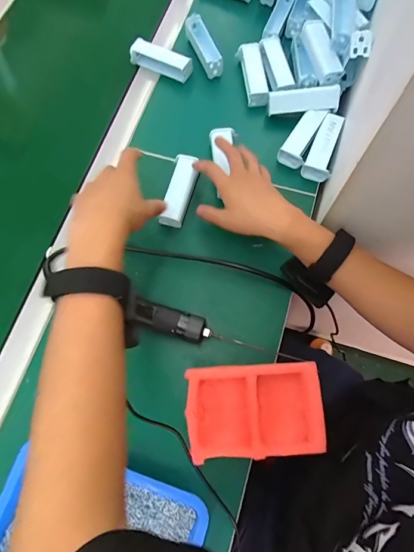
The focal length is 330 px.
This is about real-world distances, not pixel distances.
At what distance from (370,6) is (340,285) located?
0.48 m

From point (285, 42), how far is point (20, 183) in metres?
0.93

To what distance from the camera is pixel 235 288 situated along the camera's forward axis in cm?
48.0

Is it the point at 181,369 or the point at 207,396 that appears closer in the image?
the point at 207,396

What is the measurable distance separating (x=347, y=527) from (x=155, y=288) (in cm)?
36.2

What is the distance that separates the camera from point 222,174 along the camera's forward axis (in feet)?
1.40

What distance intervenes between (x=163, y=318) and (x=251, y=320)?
0.468 feet

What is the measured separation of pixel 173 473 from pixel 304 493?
0.527 feet

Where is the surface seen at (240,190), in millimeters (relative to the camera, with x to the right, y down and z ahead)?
(41, -104, 405)

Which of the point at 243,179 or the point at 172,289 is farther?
the point at 172,289

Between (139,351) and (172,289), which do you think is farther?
(172,289)

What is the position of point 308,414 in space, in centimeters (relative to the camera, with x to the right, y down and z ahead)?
(11.3, 15.3, 36.7)

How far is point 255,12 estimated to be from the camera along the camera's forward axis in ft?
2.12

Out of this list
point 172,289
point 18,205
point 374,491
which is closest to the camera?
point 374,491

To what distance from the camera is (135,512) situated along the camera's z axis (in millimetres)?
361

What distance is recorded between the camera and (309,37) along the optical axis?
52.1cm

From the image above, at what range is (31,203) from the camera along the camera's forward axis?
1153 millimetres

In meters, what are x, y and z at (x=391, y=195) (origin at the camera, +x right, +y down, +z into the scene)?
(0.224, -0.098, 0.404)

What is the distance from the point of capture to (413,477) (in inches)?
11.17

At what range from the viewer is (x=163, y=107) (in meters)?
0.61

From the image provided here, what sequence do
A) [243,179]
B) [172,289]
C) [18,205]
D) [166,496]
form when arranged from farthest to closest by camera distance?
[18,205], [172,289], [243,179], [166,496]

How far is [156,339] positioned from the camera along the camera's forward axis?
0.43 meters

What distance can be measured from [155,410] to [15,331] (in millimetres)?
219
